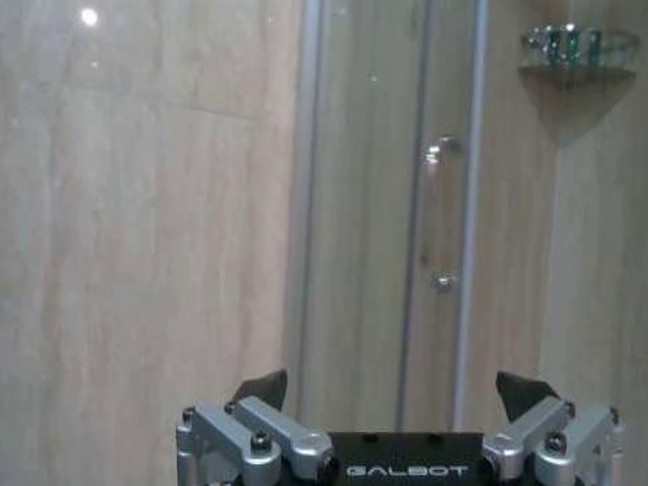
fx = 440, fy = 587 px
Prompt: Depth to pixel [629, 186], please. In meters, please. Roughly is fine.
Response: about 1.08 meters

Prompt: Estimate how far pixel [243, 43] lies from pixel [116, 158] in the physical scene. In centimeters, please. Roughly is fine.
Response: about 28 centimeters

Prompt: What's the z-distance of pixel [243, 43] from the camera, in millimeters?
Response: about 872 millimeters

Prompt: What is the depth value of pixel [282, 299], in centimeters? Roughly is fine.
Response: about 94 centimeters

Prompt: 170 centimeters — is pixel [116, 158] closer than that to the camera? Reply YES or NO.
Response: YES

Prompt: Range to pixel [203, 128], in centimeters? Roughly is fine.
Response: about 85 centimeters

